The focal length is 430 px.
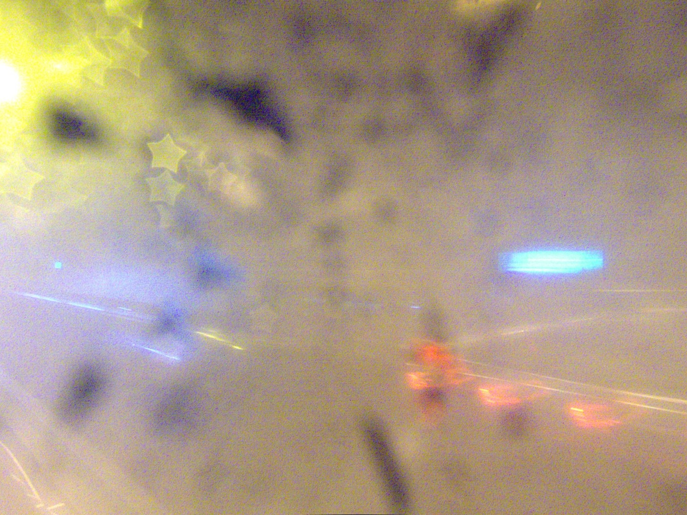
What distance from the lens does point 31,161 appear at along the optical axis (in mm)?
14911

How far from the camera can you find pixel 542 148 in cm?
591

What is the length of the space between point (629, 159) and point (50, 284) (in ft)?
87.4

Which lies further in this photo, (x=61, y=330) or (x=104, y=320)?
(x=104, y=320)

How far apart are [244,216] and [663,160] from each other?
8.85 m

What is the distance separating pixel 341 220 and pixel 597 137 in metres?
4.76

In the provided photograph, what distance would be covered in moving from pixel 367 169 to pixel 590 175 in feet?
12.8

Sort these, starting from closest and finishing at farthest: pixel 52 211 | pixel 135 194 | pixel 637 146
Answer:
1. pixel 637 146
2. pixel 135 194
3. pixel 52 211

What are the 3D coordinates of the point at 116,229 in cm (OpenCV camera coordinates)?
(-885, -105, 1715)

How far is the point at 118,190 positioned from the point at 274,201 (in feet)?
30.0

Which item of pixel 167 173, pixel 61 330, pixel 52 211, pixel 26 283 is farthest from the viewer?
pixel 26 283

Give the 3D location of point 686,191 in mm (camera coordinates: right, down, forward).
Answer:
(3989, -750, 4814)

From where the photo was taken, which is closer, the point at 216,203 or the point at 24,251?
the point at 216,203

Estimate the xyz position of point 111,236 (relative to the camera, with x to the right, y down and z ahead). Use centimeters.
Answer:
(-914, -80, 1731)

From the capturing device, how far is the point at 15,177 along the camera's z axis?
57.9 feet

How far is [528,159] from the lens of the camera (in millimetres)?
6060

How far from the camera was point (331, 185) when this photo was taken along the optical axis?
888 centimetres

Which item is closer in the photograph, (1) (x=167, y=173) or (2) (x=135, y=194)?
(1) (x=167, y=173)

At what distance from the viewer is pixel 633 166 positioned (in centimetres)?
516

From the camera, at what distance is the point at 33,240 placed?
26.4 meters

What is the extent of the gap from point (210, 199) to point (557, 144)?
921 centimetres

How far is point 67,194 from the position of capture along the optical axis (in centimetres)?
1981

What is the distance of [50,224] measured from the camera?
23.4 m
